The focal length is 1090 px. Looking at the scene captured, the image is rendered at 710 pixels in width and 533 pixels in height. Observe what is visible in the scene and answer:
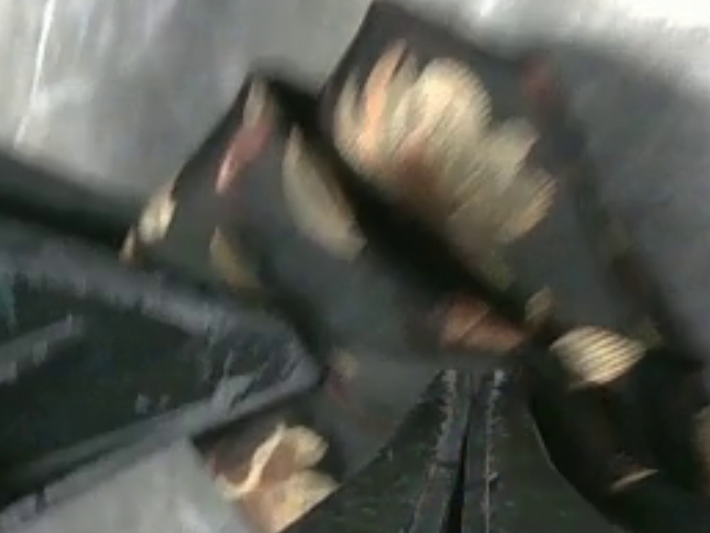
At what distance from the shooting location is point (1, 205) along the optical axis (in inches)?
7.40

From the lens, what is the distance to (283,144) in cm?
16.0

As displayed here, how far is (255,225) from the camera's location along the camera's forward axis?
16.6 cm

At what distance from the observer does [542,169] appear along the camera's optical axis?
5.73 inches

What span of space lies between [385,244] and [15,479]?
0.265 ft

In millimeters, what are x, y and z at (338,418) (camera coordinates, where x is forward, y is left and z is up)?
(171, 2, -24)

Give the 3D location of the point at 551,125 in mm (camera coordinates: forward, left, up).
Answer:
(146, -27, 19)

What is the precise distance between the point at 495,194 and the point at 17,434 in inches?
3.69

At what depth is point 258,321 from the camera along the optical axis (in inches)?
6.73

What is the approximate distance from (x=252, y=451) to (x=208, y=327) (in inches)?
0.96

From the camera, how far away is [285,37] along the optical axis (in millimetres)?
220

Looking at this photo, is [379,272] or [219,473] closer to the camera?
[379,272]

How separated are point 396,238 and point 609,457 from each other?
4.3cm

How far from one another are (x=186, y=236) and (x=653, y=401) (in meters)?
0.077

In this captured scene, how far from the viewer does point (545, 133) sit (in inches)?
5.72

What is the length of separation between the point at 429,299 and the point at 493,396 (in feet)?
0.086

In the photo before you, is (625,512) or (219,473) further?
(219,473)

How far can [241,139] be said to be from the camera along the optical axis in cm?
16.4

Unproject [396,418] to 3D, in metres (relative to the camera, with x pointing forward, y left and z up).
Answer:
(0.162, -0.006, -0.023)

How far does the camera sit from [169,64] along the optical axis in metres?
0.247
